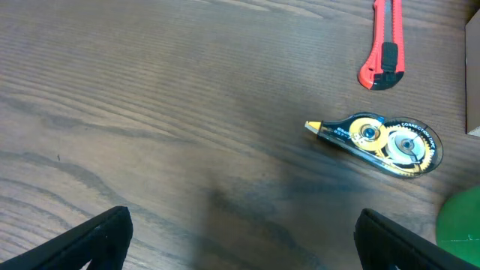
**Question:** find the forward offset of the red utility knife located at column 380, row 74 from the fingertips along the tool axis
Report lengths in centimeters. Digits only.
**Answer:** 17.2

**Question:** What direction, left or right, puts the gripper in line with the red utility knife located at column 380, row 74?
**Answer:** right

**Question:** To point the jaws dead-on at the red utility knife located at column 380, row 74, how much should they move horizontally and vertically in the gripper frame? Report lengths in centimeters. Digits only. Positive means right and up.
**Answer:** (13.8, 2.1)

